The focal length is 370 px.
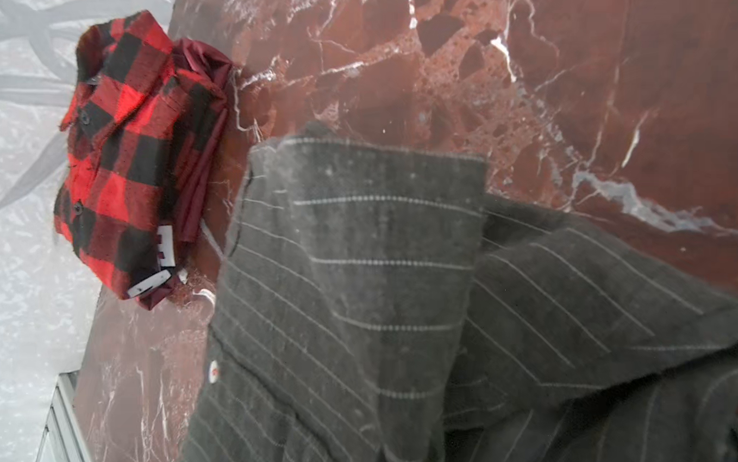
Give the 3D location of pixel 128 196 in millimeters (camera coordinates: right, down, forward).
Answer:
(-203, -27, 334)

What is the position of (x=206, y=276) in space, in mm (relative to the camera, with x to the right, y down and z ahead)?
(-141, 38, 337)

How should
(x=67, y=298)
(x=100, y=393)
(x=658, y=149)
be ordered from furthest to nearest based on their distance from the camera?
(x=67, y=298)
(x=100, y=393)
(x=658, y=149)

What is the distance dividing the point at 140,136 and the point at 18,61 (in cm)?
31.7

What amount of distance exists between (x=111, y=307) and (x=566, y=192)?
536mm

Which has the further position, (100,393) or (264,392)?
(100,393)

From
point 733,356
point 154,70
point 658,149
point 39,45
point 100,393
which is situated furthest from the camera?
point 39,45

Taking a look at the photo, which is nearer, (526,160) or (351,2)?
(526,160)

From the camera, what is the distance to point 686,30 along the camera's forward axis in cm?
12.5

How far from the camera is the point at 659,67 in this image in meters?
0.129

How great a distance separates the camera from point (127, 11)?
560 millimetres

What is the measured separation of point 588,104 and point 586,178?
0.030m

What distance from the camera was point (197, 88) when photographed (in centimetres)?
33.9

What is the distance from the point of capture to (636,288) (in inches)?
4.12

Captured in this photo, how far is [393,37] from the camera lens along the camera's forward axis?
229 mm

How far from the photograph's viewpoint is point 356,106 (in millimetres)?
242

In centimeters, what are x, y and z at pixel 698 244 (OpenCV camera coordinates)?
(11.0, 0.4, 11.3)

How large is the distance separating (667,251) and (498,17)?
12.9 centimetres

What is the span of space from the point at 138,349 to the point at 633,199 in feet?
1.511

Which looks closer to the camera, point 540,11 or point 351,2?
point 540,11

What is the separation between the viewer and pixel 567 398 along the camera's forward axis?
0.111 m

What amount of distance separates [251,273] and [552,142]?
0.162 meters

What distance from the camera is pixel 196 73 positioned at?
355 mm
